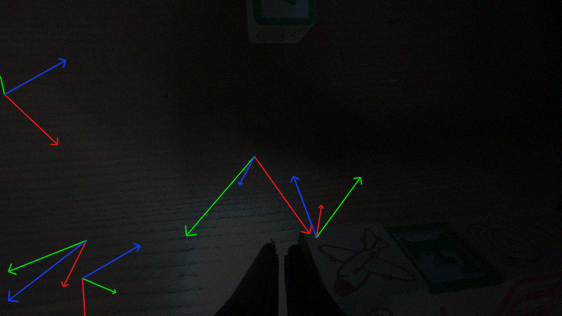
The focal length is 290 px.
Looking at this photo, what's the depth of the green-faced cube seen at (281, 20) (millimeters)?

About 130 mm

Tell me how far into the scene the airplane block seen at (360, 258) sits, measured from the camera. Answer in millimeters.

About 92 mm

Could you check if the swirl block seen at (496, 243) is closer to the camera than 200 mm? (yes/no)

Yes

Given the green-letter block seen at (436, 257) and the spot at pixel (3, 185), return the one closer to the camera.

The green-letter block seen at (436, 257)

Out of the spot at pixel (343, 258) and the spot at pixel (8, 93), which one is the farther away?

The spot at pixel (8, 93)

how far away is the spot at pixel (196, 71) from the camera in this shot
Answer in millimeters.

About 155 mm

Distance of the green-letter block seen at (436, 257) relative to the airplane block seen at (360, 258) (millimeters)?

About 28 mm

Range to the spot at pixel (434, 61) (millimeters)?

About 183 mm

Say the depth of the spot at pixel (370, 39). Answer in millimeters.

About 173 mm

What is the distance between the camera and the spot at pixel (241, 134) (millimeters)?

About 164 mm

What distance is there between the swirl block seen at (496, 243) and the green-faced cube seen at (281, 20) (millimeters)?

About 126 mm

